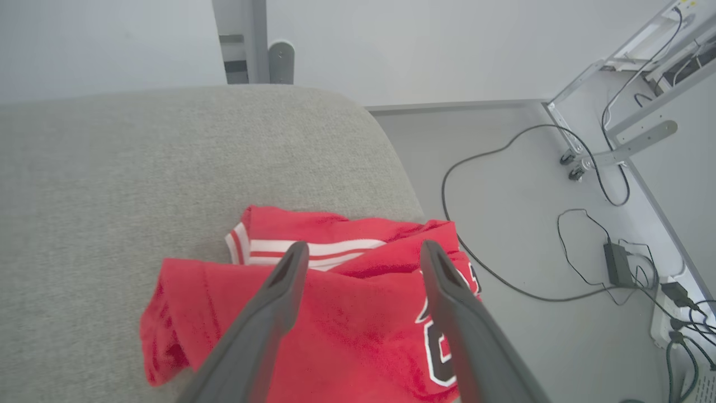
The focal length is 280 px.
Q: Tell me the distance from the camera to the worktop at (140, 167).
A: 9.4 in
Q: Tell me the distance from the camera to the shirt at (347, 313).
A: 6.9 in
Q: Tell me the distance from the camera to the pale floor at (503, 234).
A: 30.0 in
Q: Tell me the distance from the camera to the surface at (145, 138).
A: 10.0 in
Q: Tell me the distance from the camera to the surface at (502, 65).
A: 30.7 in
Q: Tell me the distance from the camera to the surface at (112, 305).
A: 7.2 in
Q: Please determine whether the surface at (86, 314) is closer to the camera than the surface at (418, 85). Yes or no?
A: yes
Q: Does the surface at (82, 189) lie beyond 20 in of the camera? Yes or no?
A: no
